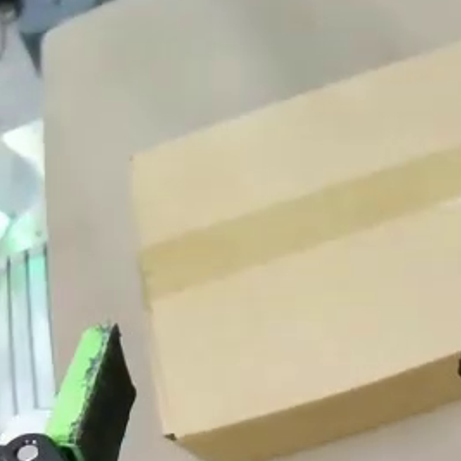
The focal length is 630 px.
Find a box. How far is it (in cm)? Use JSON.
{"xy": [320, 230], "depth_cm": 42.3}
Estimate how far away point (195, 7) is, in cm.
78.7
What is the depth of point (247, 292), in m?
0.408
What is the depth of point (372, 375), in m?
0.355
